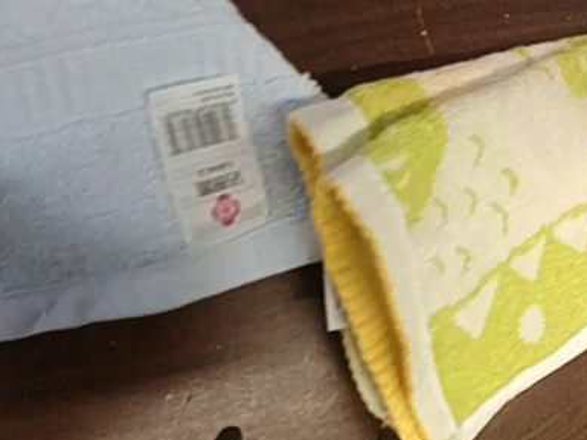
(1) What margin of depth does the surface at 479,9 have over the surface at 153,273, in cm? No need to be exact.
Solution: 5 cm.
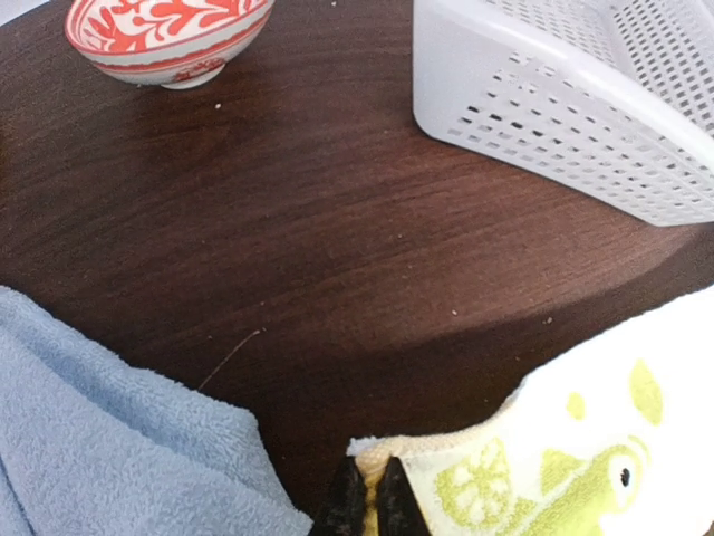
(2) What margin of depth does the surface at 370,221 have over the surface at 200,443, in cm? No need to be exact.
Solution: 6 cm.
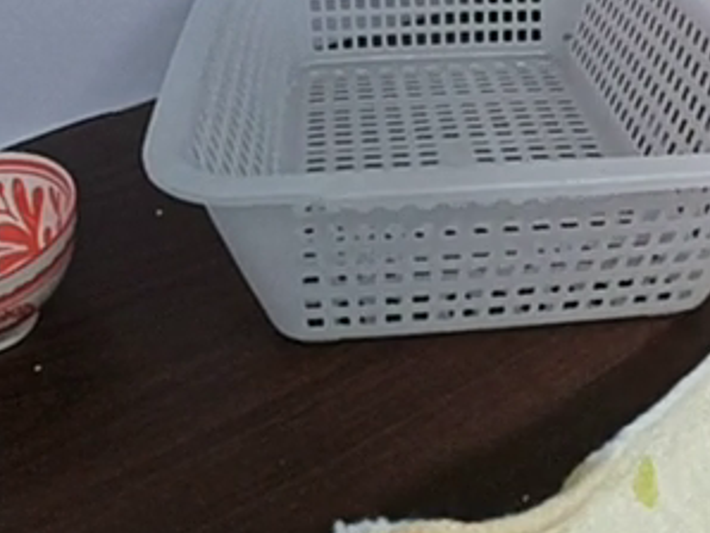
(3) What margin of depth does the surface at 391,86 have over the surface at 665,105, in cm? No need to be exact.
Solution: 13 cm.
